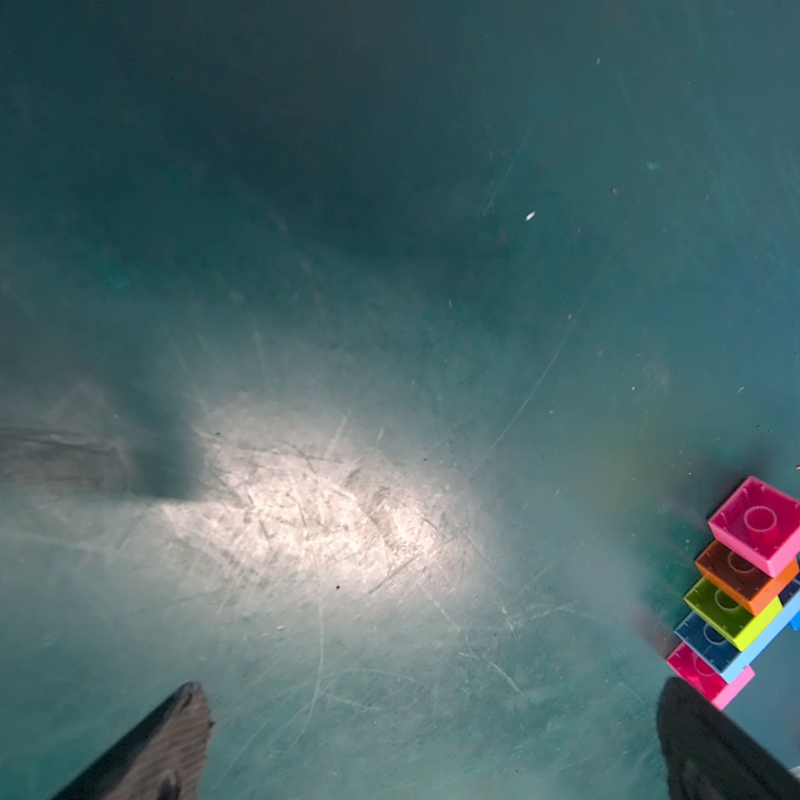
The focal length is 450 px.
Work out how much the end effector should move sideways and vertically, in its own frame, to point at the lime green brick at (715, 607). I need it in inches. To center the lime green brick at (715, 607) on the tool axis, the gripper moves 6.0 inches right and 4.2 inches down.
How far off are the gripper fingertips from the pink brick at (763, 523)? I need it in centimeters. Looks like 19.6 centimeters.
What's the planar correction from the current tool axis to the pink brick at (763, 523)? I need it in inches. The sideways and vertical offset from the gripper's axis to the pink brick at (763, 523) is 6.2 inches right and 2.0 inches down.
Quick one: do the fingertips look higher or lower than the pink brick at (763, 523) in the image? The fingertips are lower in the image.
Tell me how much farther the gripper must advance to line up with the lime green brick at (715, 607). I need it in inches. About 4.4 inches along the axis.
